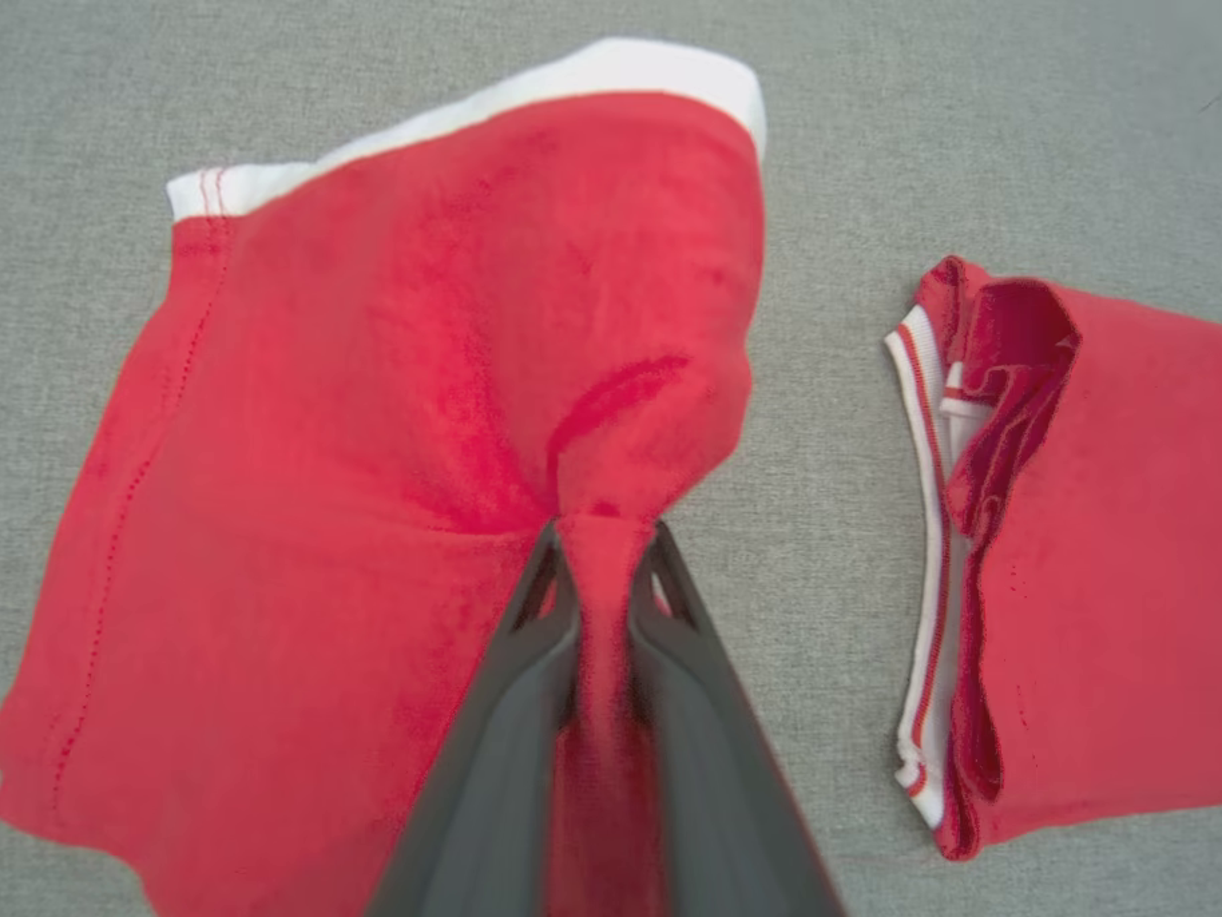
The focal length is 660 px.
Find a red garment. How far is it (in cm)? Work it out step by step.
Pixel: (1174, 610)
Edge pixels: (1156, 311), (1168, 808)
Span in the image = sqrt((1168 - 1156)^2 + (808 - 311)^2) = 497 px
Actual span ≈ 14.5 cm
Distance from the camera = focal length * actual span / span in the image = 660 * 14.5 / 497 = 19.3 cm
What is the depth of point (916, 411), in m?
0.216
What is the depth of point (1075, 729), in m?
0.177
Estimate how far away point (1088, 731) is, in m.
0.178
